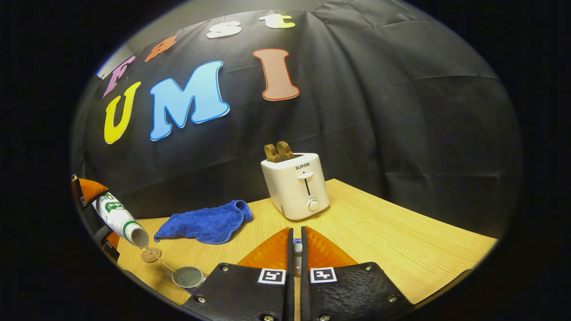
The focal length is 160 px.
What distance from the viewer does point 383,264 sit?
0.122 meters

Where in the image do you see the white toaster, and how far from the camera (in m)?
[296,185], 0.309 m

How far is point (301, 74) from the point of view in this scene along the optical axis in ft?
1.788

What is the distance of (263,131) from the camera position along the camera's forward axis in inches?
20.49

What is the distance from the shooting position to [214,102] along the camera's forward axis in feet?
1.496

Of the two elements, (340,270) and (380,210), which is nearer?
(340,270)

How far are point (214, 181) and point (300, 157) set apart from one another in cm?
32.8

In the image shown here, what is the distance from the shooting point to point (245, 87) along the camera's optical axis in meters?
0.486

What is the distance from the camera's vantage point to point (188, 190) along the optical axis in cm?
45.7

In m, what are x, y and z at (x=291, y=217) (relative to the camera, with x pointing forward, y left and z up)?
(0.323, -0.014, -0.148)

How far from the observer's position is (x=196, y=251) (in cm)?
24.1

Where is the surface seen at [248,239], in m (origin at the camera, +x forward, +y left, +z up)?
(0.284, 0.082, -0.195)

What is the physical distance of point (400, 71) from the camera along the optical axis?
0.973ft

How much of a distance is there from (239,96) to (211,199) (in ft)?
1.414

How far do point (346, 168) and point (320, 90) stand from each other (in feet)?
1.218

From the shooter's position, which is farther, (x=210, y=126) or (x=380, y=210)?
(x=210, y=126)

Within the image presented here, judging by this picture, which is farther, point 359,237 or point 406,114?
point 406,114

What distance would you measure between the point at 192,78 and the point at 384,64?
694 mm
